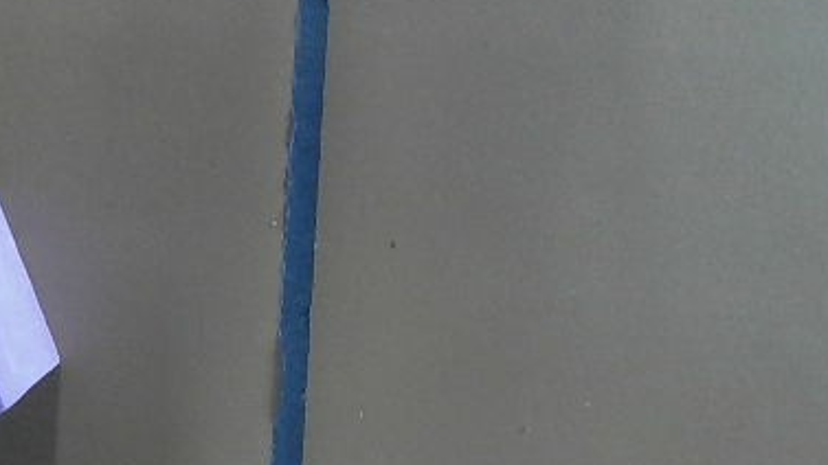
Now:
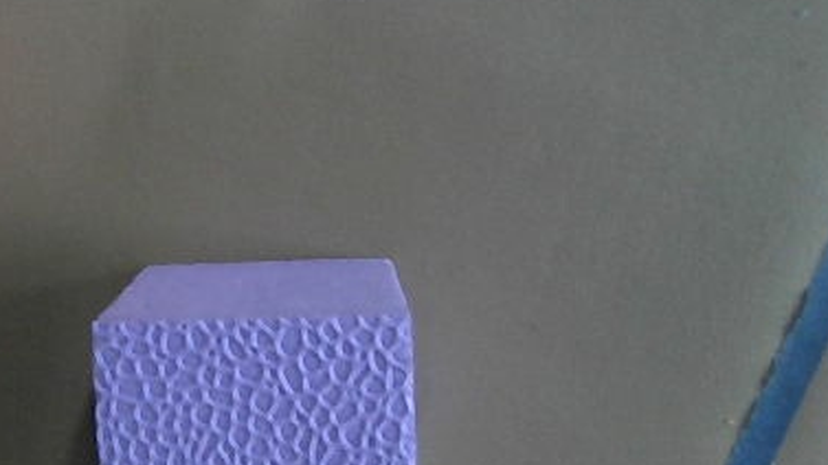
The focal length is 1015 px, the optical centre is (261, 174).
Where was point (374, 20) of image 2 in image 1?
out of view
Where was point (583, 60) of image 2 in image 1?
[77, 2]
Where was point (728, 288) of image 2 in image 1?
[237, 129]
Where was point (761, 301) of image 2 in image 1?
[263, 130]
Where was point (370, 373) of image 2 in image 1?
out of view
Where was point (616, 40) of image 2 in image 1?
out of view
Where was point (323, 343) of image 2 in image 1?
out of view
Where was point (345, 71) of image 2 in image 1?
out of view
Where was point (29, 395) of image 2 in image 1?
out of view
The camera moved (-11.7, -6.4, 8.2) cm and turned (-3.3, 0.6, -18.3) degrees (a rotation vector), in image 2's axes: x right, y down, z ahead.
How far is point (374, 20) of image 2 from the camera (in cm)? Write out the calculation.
Match in image 1: out of view, so can't triangulate
Depth by eye: about 24.7 cm
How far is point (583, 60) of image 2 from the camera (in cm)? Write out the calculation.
Match in image 1: (77, 2)
Lens distortion: small
Corrected for the turn = (77, 2) rotated by (3.3, -0.6, 18.3) degrees = (137, -110)
Parallax in x = 137 - 583 = -446 px
Pixels from centre = 137 - 261 = -124 px
Depth = (focal length * move right - pixels from centre * move ahead) / parallax = (1015 * (-11.7) - (-124) * 8.2) / (-446) = (-11875.5 - (-1016.8)) / (-446) = -10858.7 / (-446) = 24.3 cm
